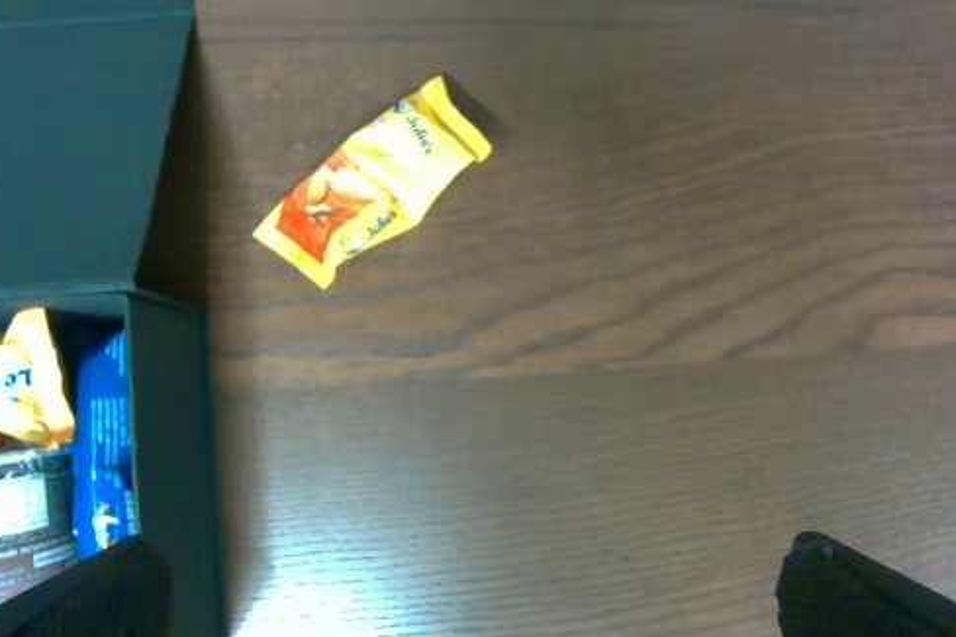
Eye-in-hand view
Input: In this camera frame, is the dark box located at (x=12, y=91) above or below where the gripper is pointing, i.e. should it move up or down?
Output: Up, in its own frame.
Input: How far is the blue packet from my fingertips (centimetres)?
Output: 26.2 cm from the fingertips.
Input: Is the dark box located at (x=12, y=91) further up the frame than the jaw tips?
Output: Yes.
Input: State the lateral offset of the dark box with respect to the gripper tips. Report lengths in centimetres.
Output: About 23.6 cm left.
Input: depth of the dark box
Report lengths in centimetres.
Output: 32.5 cm, roughly.
